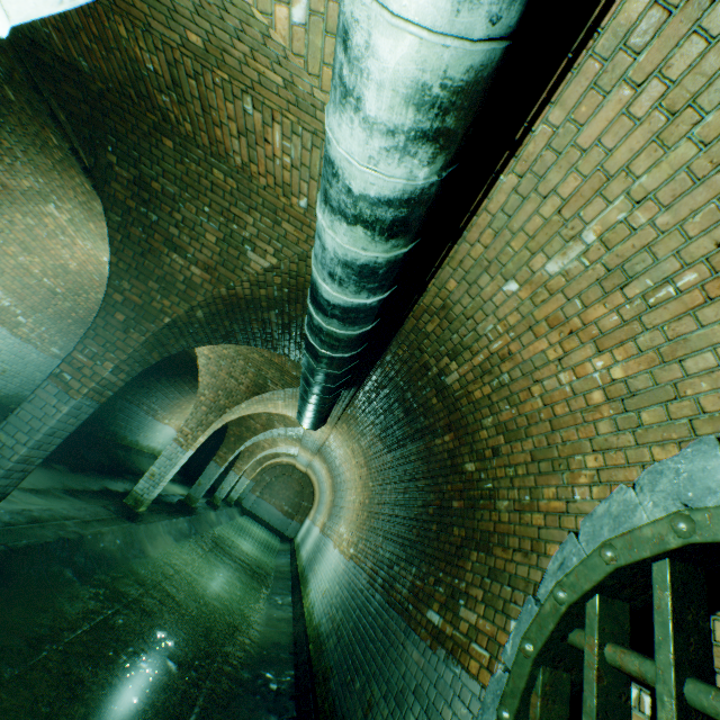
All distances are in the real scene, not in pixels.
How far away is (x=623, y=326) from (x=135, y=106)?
4.62m

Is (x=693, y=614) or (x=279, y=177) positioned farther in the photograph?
(x=279, y=177)

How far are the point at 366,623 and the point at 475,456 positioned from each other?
10.5 feet

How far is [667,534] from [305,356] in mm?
3224

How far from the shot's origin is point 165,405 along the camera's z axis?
706 inches

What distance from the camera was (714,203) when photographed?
150 centimetres

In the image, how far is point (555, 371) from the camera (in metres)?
2.54

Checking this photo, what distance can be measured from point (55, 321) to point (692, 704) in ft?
40.7

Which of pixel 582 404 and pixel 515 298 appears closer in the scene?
pixel 582 404

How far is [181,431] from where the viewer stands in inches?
351

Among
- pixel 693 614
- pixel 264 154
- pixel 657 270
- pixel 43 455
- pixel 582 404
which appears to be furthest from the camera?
pixel 43 455

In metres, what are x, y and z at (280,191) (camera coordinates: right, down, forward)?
(-0.75, -1.60, 3.42)

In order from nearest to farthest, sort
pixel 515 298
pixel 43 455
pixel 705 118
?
pixel 705 118 < pixel 515 298 < pixel 43 455

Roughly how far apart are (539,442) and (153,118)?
4624 mm

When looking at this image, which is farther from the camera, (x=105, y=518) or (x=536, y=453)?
(x=105, y=518)

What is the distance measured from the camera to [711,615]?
151 cm

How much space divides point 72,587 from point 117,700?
178 cm

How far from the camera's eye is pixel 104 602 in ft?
17.3

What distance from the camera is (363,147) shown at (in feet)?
4.64

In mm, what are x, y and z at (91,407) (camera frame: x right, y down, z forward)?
(-3366, 600, 4516)

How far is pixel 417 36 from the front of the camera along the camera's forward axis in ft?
3.44

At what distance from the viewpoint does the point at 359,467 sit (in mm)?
9555

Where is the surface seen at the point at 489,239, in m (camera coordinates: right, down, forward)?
(0.92, -0.86, 2.56)
